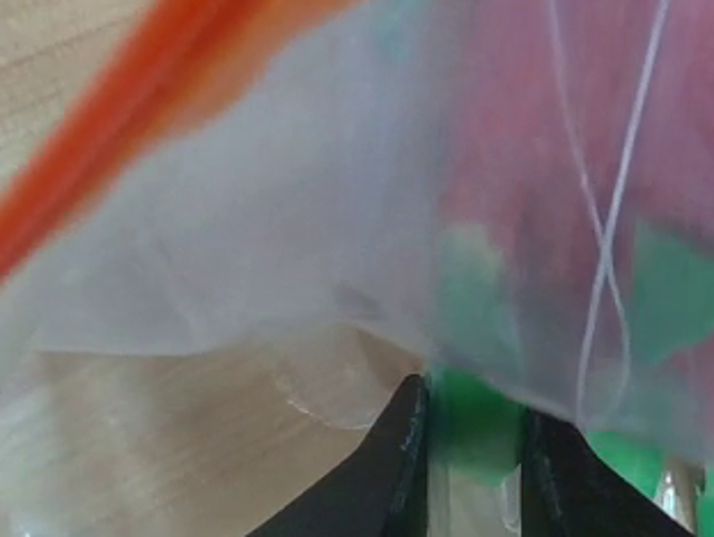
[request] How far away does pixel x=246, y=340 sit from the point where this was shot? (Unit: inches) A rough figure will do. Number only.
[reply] 6
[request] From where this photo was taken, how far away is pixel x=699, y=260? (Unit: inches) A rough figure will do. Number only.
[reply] 6
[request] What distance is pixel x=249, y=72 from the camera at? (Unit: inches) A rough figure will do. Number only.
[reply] 6
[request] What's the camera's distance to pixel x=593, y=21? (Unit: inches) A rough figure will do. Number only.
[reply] 6
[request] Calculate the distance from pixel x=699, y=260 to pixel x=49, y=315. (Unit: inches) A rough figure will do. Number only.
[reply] 5
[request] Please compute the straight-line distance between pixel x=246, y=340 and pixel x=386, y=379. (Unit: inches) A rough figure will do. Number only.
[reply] 1
